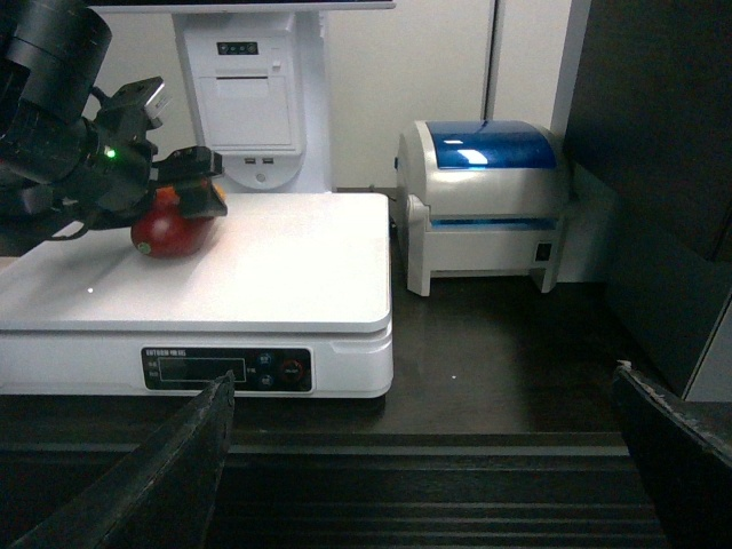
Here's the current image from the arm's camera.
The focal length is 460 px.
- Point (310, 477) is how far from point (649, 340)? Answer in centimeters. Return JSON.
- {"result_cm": 33.9}
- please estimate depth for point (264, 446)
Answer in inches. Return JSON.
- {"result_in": 14.5}
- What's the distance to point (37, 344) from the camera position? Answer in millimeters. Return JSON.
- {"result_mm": 357}
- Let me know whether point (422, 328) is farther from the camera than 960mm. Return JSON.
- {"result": false}
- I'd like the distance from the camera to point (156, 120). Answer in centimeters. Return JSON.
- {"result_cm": 37.6}
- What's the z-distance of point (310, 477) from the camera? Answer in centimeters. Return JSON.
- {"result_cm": 38.4}
